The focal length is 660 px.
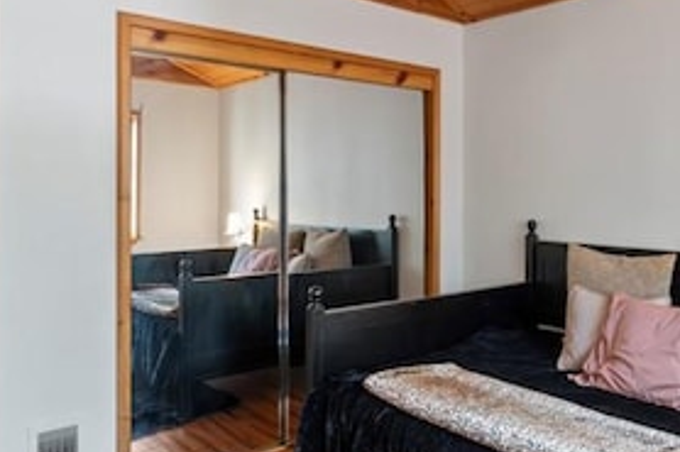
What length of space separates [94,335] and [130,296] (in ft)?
0.67

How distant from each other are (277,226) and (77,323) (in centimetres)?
100

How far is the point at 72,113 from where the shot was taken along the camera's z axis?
2.94 m

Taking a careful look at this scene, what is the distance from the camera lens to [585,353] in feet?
9.01

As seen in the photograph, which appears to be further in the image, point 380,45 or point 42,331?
point 380,45

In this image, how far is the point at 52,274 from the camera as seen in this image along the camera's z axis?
2933 mm

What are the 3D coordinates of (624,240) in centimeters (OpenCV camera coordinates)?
(146, 8, 316)

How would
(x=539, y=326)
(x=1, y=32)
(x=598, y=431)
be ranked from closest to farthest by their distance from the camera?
(x=598, y=431) < (x=1, y=32) < (x=539, y=326)

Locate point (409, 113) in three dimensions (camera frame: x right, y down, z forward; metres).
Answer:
(0.46, -0.70, 4.08)

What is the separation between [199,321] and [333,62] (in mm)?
1496

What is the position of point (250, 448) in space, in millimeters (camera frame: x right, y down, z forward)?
(-391, 1096, 3551)

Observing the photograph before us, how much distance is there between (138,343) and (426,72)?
2.15 metres

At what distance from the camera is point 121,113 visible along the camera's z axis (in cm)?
304

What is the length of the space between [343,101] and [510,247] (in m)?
1.29

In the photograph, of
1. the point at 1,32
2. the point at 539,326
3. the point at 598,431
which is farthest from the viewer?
the point at 539,326

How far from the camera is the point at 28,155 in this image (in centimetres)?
287

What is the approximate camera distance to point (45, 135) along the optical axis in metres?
2.90

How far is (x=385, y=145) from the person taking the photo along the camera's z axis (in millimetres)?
3982

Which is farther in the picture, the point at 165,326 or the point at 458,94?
the point at 458,94

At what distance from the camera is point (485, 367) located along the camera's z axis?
2870mm

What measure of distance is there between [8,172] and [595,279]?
2505 mm

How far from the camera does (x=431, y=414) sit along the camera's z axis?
2.30m

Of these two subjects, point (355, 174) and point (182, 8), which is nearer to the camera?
point (182, 8)
